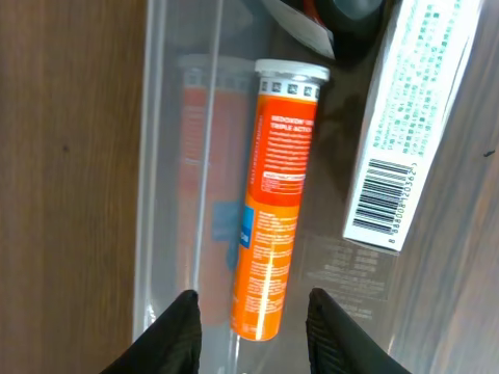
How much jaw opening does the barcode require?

15 mm

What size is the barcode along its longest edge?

25 mm

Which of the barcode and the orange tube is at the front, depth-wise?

the barcode

